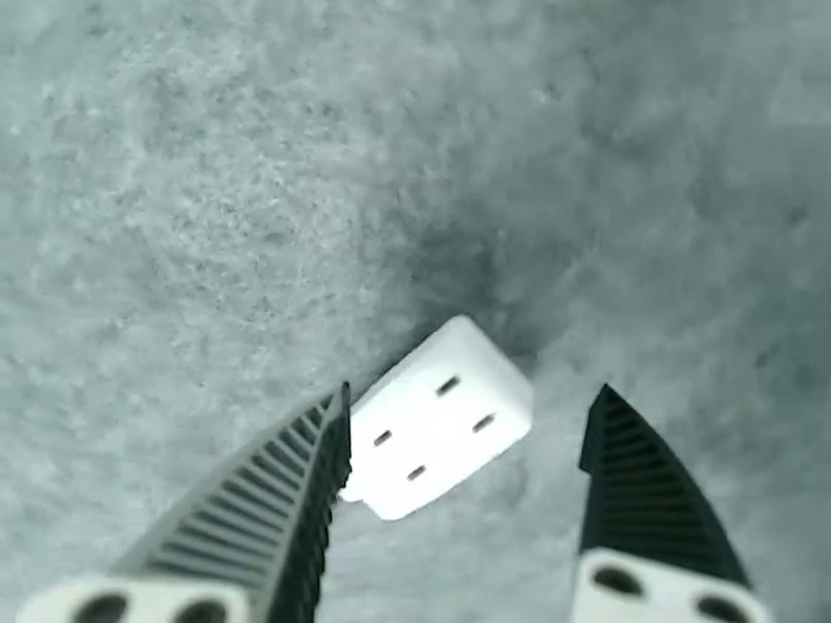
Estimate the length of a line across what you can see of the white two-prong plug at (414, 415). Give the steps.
True size ≈ 3.0 cm
Opposite edges: (383, 377), (466, 477)
Apparent size = sqrt((466 - 383)^2 + (477 - 377)^2) = 130 px
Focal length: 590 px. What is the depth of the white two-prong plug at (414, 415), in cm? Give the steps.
Depth = focal length * true size / apparent size = 590 * 3.0 / 130 = 13.6 cm
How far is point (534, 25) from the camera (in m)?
0.13
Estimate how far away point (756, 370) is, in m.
0.14
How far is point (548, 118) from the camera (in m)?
0.13
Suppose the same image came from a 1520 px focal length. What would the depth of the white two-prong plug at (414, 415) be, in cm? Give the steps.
Depth = focal length * true size / apparent size = 1520 * 3.0 / 130 = 35.1 cm
